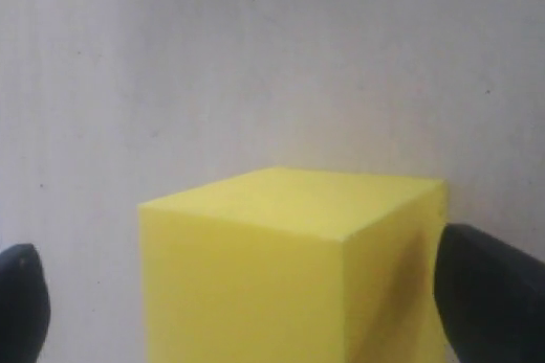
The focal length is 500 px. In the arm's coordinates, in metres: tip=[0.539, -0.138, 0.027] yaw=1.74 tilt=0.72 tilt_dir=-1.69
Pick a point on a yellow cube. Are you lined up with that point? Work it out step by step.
Yellow cube: at (292, 322)
Spot straight below the gripper: (227, 287)
Error right in the image ≈ 0.021 m
Error up in the image ≈ 0.000 m
Image right, in the arm's axes = (cos(yaw), sin(yaw)) = (cos(1.74), sin(1.74)) = (-0.168, 0.986)
Image up, in the arm's axes = (-sin(yaw), cos(yaw)) = (-0.986, -0.168)
Move = error right × image right + error up × image up = 0.021 × (-0.168, 0.986) + 0.000 × (-0.986, -0.168) = (-0.004, 0.021) m
Target = tip + move = (0.539, -0.138) + (-0.004, 0.021) = (0.535, -0.117) m
Distance to move = √((-0.004)² + 0.021²) = 0.021 m
Lined up (within 0.02 m)? 0.021 ≥ 0.02, so no
